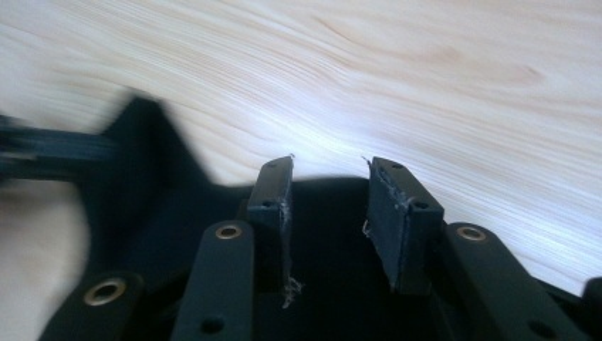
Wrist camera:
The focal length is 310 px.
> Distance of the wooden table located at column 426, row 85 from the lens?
Around 0.175 metres.
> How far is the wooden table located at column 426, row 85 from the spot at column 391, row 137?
approx 0.039 metres
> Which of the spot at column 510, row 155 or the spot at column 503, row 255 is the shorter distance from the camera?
The spot at column 503, row 255 is closer to the camera.
